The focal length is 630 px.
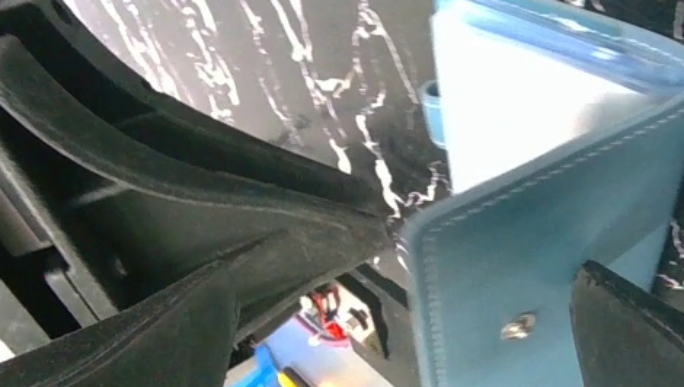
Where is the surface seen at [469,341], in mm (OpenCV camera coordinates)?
(29, 33, 138)

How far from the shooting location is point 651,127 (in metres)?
0.126

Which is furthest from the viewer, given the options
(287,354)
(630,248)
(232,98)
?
(287,354)

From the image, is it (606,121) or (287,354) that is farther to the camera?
(287,354)

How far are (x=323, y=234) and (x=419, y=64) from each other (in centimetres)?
7.1

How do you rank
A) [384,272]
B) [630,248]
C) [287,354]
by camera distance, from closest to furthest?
[630,248], [384,272], [287,354]

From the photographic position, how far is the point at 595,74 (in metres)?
0.143

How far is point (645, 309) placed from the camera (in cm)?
10.4

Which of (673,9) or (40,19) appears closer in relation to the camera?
(673,9)

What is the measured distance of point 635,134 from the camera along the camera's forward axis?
12.4 cm

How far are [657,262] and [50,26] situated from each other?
7.19 inches

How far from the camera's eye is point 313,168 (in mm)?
210

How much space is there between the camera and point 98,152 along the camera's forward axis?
0.152 metres

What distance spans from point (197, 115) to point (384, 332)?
265mm

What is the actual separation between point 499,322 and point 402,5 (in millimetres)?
114

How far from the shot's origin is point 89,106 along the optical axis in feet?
0.614

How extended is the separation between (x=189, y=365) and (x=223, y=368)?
0.077ft

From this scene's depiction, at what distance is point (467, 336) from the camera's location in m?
0.137

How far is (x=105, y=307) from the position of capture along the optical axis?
0.556 ft

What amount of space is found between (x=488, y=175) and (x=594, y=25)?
63mm

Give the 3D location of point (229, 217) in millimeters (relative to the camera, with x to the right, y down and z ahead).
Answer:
(-31, 7, 181)

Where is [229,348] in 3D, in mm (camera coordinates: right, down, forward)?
(-24, 34, 143)
